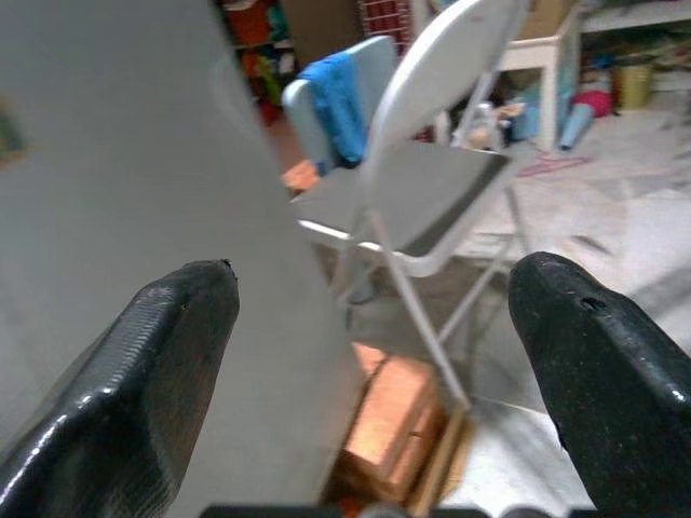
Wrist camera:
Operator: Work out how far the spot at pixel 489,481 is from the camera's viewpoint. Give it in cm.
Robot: about 79.2 cm
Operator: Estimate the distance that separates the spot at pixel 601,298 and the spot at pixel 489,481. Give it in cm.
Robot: about 84.6 cm
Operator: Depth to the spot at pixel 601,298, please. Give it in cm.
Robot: about 7.5 cm
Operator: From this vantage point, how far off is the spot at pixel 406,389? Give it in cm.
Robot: about 77.0 cm
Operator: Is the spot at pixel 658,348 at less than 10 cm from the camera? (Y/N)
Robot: Y
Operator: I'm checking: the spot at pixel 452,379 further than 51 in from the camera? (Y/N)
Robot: N
